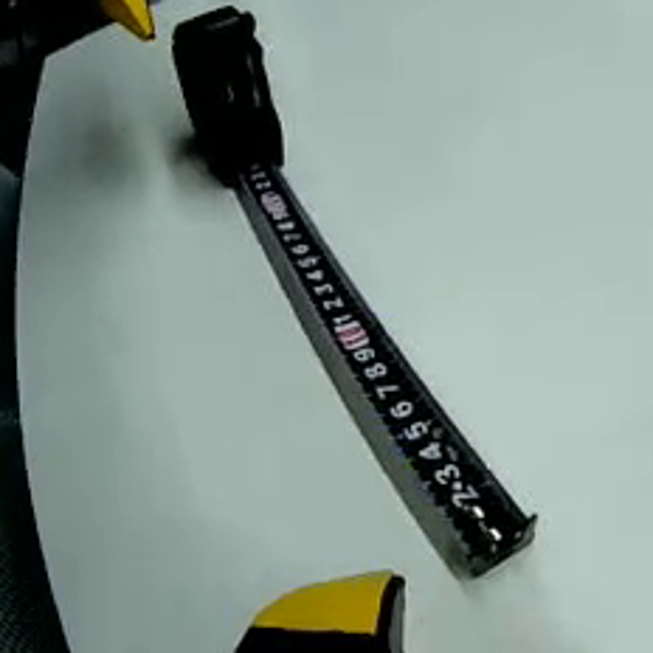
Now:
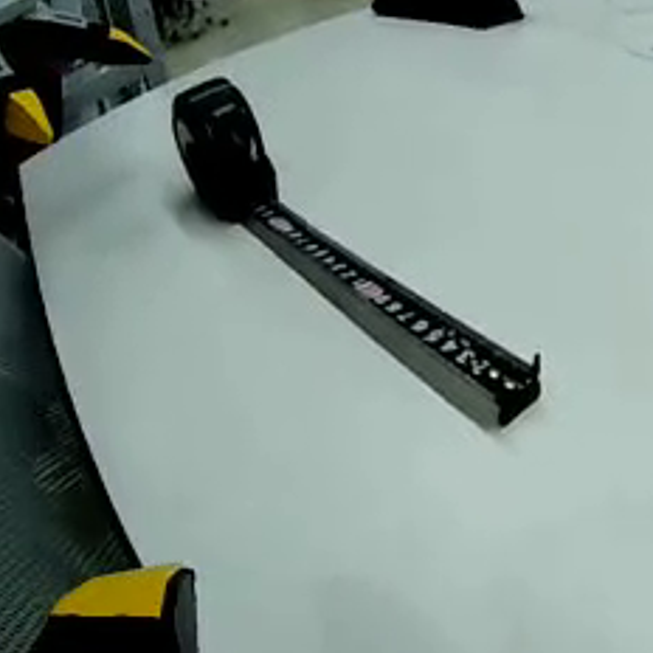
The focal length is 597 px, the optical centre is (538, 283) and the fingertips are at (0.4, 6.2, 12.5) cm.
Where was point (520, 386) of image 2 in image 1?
[506, 537]
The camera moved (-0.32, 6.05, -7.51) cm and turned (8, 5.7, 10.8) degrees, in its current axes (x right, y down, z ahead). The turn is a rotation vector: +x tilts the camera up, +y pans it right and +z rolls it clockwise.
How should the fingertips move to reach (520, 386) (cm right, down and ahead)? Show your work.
Same point in image 1: (506, 537)
Lens distortion: large, but it has little effect on this depth
With the camera's turn undone = (506, 537) rotated by (-8, -5.7, -10.8) degrees = (502, 652)
Shift in y = 652 - 386 = 266 px
Pixels from centre = 652 - 283 = 369 px
Depth = (focal length * move down - pixels from centre * move ahead) / shift = (597 * 6.05 - 369 * (-7.51)) / 266 = (3611.85 - (-2771.19)) / 266 = 6383.04 / 266 = 24.0 cm
Right of the camera = (x - centre x) * depth / focal length = (520 - 538) * 24.0 / 597 = -0.7 cm
Down from the camera = (y - centre y) * depth / focal length = (386 - 283) * 24.0 / 597 = 4.1 cm
Offset = (right, down, depth) - fingertips = (-0.7, 4.1, 24.0) - (0.4, 6.2, 12.5) = (-1.1, -2.1, 11.5) cm
If I closed now, would that point be between the fingertips? no
